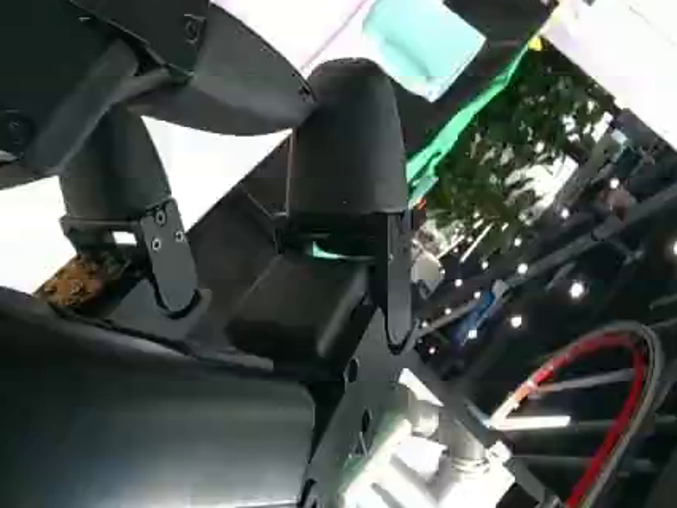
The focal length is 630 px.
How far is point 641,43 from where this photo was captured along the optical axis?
2574mm

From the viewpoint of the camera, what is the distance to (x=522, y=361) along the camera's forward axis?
5116 millimetres

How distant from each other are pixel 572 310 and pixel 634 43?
270.9 centimetres

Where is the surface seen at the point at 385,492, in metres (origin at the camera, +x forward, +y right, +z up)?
(1.775, 0.131, -0.674)

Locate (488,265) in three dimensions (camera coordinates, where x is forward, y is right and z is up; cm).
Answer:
(511.9, 122.2, -9.4)

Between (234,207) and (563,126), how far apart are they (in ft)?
11.503

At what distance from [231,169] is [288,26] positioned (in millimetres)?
196

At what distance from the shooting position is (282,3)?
370 mm

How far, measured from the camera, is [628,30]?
2.556m

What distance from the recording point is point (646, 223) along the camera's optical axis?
4.533 m

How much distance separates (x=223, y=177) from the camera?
1.845ft

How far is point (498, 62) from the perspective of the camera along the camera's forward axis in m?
1.172

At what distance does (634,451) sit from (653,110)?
192.3cm

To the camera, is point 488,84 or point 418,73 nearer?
point 418,73

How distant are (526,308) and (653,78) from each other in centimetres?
263.9

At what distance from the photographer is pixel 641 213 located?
4441 millimetres

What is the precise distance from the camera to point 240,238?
3.382 ft

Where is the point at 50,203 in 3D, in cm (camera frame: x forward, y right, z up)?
(33.0, -15.5, 2.7)

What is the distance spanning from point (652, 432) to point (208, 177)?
12.193ft
